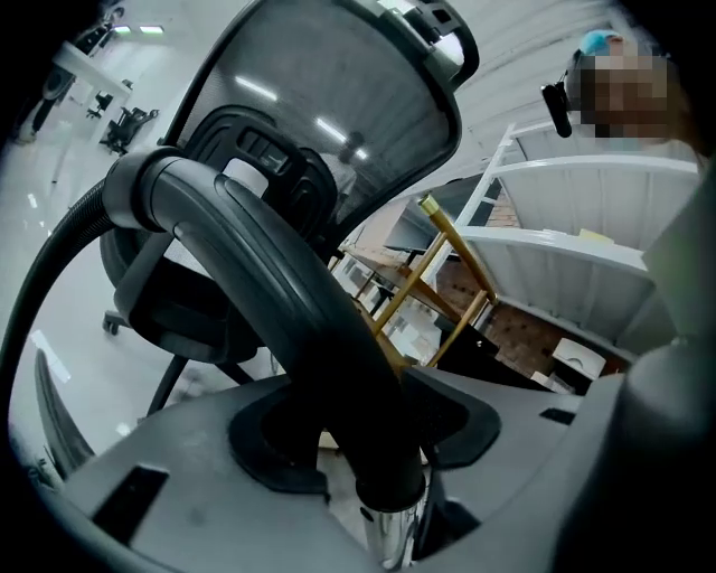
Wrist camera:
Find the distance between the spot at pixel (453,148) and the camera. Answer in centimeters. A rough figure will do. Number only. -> 28
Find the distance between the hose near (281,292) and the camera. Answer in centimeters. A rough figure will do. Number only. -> 6
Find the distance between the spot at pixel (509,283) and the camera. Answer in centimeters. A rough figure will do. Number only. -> 70
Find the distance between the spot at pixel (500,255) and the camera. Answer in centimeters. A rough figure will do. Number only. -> 57
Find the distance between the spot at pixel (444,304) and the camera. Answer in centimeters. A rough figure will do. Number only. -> 38
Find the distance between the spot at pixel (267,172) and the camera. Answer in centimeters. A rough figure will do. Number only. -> 18
